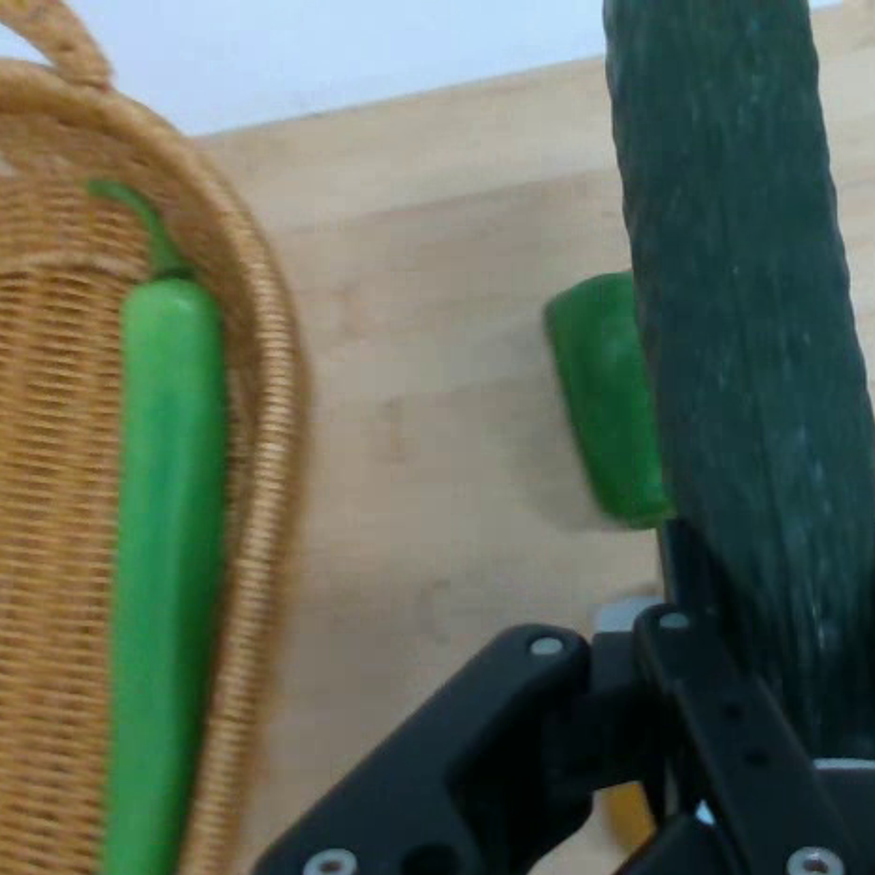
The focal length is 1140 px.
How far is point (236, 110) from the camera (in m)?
0.425
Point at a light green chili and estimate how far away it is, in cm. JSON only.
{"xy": [166, 564], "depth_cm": 35.5}
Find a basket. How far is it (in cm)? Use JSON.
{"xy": [53, 285], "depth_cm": 41.1}
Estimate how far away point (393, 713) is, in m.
0.371
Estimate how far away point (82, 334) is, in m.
0.407
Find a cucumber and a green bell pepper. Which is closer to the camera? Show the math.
Cucumber: pixel (753, 378), depth ~ 17.5 cm
Green bell pepper: pixel (606, 406), depth ~ 33.0 cm
Compare the depths: 17.5 < 33.0
Closer: cucumber
